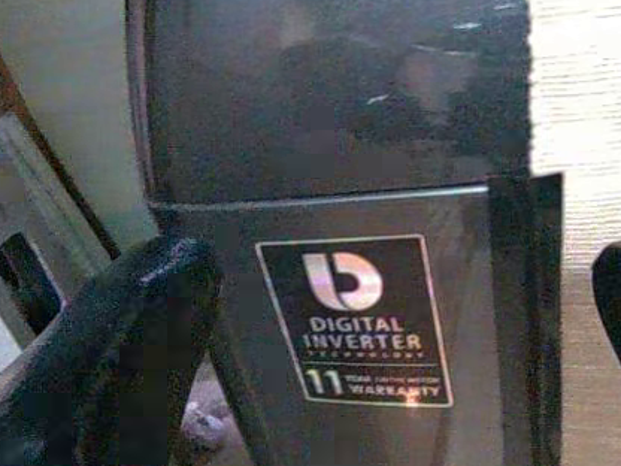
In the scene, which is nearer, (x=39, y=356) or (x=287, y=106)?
(x=39, y=356)

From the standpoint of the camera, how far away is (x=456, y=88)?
14.4 cm

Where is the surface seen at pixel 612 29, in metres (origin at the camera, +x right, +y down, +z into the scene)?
(0.062, -0.042, 0.119)

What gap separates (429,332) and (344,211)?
48 mm

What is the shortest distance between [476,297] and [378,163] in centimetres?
4.9

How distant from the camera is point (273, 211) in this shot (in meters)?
0.176

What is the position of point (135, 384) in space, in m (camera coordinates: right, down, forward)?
(-0.020, 0.017, 0.072)

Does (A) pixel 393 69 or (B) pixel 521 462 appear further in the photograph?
(B) pixel 521 462

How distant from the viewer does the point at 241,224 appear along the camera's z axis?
7.20 inches

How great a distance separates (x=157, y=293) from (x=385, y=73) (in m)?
0.094

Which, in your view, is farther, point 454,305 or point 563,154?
point 454,305

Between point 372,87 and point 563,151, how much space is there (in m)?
0.050

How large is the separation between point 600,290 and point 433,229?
0.205 ft

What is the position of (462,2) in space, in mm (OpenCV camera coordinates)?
(35, -53, 135)

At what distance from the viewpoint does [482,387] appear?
0.633 ft

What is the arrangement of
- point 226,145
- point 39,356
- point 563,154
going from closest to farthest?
point 39,356
point 563,154
point 226,145

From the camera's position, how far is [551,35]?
0.405ft

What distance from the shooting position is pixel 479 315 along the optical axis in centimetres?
17.7

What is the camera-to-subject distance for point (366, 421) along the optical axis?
0.720 feet

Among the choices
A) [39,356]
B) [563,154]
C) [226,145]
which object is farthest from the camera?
[226,145]

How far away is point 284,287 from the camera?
19.1cm

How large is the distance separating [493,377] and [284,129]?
100mm

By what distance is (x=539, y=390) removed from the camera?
187 millimetres
